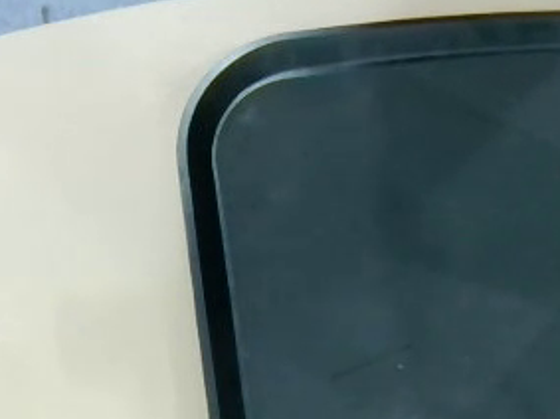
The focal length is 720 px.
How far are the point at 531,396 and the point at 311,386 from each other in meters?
0.10

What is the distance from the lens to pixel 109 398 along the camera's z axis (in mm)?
298

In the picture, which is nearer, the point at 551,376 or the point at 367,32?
the point at 551,376

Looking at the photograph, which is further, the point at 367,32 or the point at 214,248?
the point at 367,32

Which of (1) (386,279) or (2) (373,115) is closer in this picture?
(1) (386,279)

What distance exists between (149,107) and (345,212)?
0.11m

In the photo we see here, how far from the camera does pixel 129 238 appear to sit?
0.32 metres

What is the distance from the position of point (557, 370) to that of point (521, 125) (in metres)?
0.12

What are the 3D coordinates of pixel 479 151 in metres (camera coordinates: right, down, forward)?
(0.094, -0.029, 0.329)

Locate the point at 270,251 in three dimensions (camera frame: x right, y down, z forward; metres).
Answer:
(-0.004, 0.019, 0.314)

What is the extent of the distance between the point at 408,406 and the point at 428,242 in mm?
73

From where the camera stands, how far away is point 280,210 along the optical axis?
320 mm

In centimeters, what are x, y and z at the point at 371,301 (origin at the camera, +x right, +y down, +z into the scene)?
(4.0, 3.9, 30.6)

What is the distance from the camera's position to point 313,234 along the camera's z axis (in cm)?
31.6

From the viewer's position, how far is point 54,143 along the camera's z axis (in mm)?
339

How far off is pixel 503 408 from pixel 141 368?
0.16 metres

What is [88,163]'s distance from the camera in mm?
335

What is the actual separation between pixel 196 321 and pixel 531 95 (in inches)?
7.68

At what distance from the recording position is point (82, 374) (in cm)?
30.2

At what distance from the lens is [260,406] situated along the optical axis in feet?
0.96

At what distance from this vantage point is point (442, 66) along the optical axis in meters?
0.34
